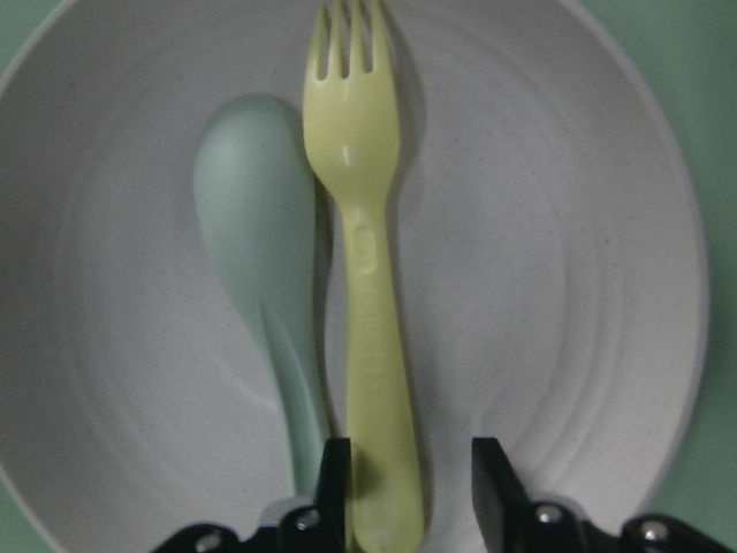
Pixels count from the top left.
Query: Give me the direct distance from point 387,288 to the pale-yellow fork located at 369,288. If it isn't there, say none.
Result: Approximately 5 mm
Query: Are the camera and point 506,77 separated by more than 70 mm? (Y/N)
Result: Y
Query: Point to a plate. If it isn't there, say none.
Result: 554,230
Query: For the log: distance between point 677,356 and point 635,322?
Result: Approximately 13 mm
